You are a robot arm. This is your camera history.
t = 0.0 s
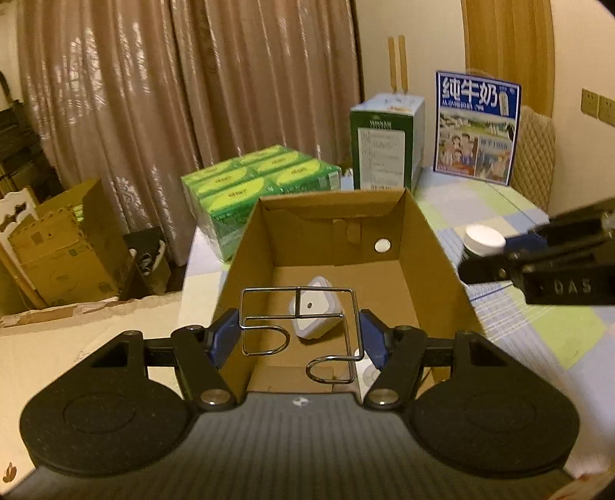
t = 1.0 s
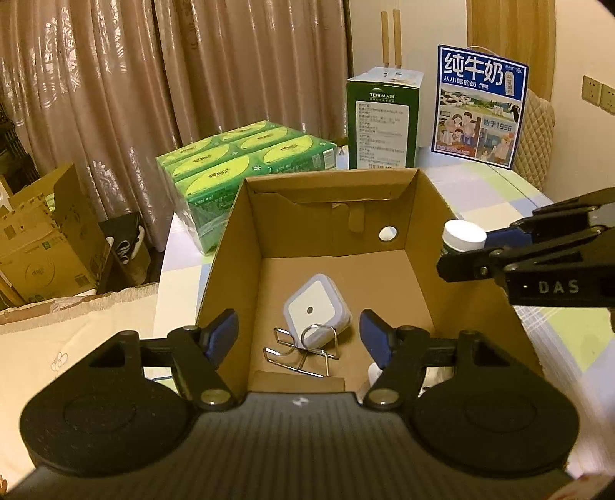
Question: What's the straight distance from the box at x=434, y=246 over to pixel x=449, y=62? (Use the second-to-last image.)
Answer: Around 72.3 centimeters, point to point.

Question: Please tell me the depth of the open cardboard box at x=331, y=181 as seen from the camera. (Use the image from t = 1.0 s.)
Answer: Maybe 32.2 centimeters.

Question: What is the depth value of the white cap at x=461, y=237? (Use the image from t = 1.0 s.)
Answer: Estimated at 16.2 centimeters.

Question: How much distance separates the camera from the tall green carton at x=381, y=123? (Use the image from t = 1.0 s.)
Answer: Close to 45.2 centimeters.

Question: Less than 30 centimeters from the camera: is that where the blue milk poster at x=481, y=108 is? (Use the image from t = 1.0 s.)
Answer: Nope

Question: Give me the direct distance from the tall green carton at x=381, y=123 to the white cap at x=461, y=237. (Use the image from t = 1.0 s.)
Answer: approx 35.6 centimeters

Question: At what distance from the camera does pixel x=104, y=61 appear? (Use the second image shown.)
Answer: Roughly 89.3 centimeters.

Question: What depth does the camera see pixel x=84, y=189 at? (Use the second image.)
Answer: It's roughly 122.8 centimeters from the lens.

